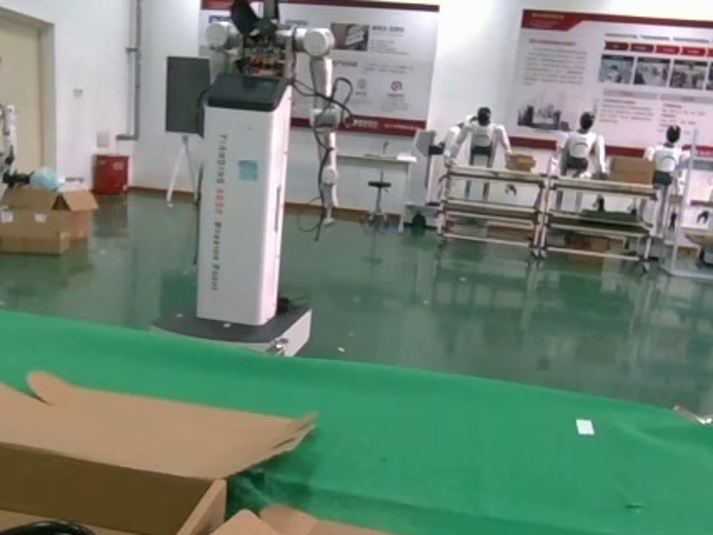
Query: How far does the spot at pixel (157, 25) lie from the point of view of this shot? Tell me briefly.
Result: About 6.98 m from the camera.
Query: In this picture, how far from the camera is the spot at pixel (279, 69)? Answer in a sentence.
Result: The spot at pixel (279, 69) sits about 2.59 m away.
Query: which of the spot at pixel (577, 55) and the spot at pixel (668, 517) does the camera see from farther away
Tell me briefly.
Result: Probably the spot at pixel (577, 55).
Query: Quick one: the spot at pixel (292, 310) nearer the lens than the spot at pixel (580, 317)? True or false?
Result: true
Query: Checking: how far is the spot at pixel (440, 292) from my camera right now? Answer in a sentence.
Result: It's 4.49 m away.
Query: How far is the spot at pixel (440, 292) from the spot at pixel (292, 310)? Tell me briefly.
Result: Best guess: 1.76 m.
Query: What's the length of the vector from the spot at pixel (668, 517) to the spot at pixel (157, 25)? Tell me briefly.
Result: Around 7.39 m, point to point.
